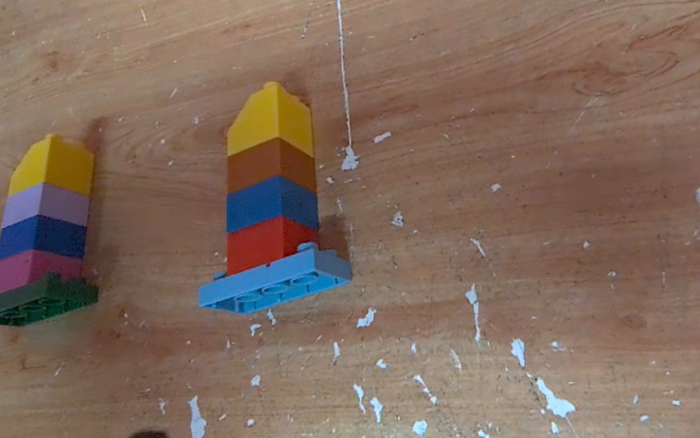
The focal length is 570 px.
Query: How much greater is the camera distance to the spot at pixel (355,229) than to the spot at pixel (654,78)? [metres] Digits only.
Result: 0.064
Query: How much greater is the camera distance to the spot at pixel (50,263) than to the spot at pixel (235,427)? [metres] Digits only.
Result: 0.072
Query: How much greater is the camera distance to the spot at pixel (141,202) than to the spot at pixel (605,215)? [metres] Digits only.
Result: 0.153
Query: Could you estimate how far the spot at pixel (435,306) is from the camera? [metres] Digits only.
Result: 0.259
